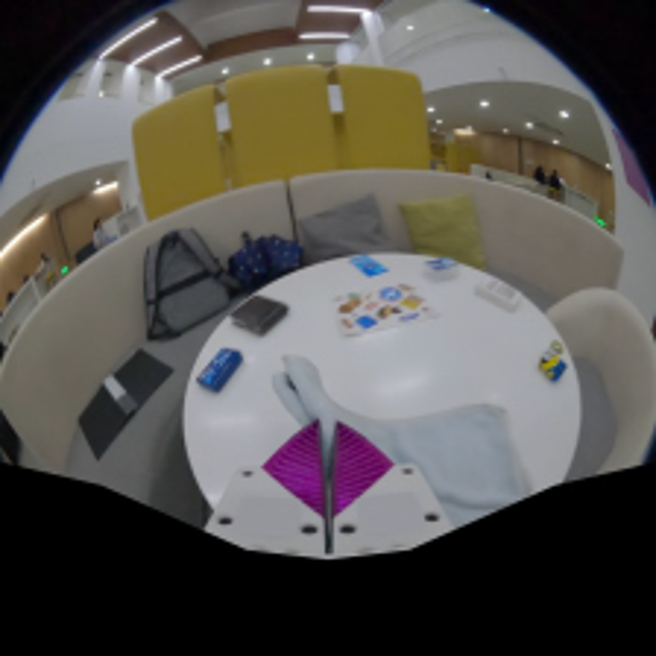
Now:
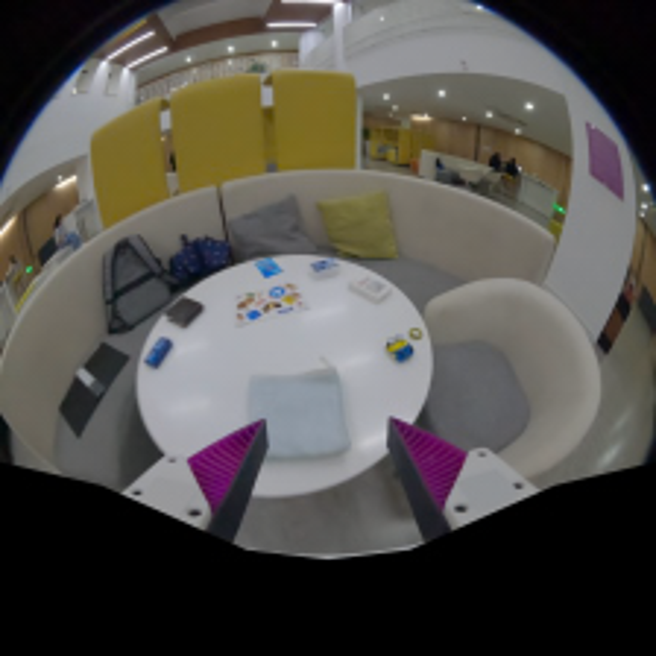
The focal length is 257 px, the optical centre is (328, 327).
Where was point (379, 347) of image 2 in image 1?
[530, 364]
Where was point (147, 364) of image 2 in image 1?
[201, 385]
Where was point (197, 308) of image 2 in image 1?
[279, 311]
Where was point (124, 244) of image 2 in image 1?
[173, 237]
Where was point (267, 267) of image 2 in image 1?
[367, 266]
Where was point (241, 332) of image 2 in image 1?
[352, 343]
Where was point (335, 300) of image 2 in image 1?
[465, 306]
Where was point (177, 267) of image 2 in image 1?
[238, 267]
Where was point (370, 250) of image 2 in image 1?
[458, 258]
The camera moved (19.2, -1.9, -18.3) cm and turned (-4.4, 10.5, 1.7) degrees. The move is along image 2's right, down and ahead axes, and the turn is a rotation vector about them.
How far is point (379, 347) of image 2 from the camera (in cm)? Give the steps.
Match in image 1: (530, 364)
Lens distortion: too large to triangulate
Estimated depth ≈ 62.8 cm
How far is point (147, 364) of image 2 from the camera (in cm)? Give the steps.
Match in image 1: (201, 385)
Lens distortion: too large to triangulate
Estimated depth ≈ 58.1 cm
